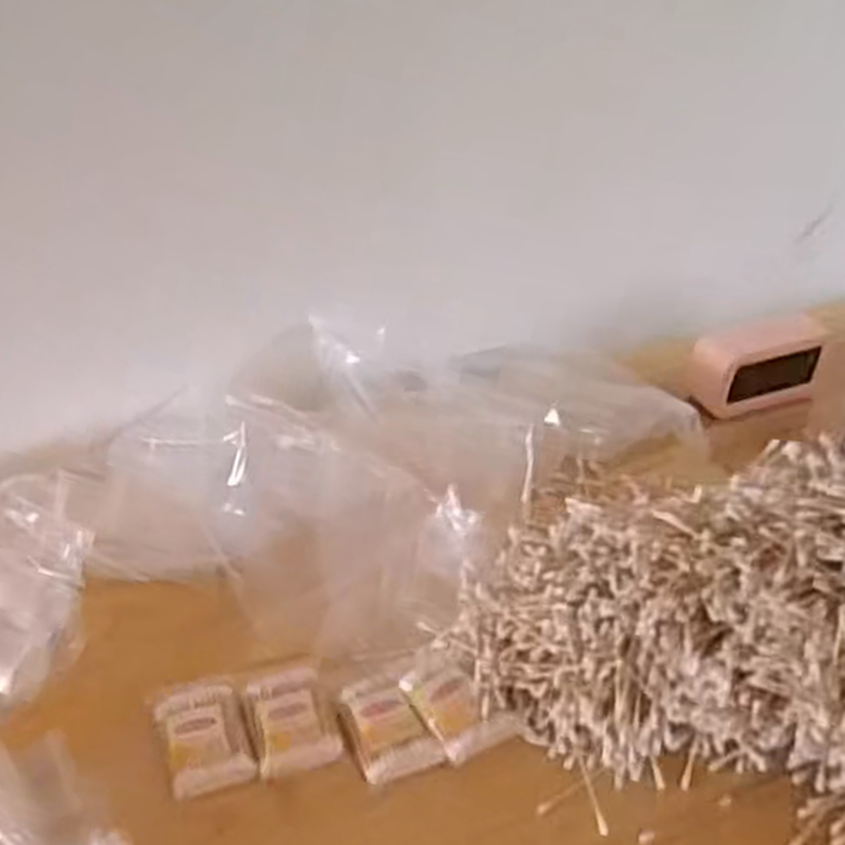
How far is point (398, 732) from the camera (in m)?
0.700
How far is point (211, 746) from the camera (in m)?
0.704
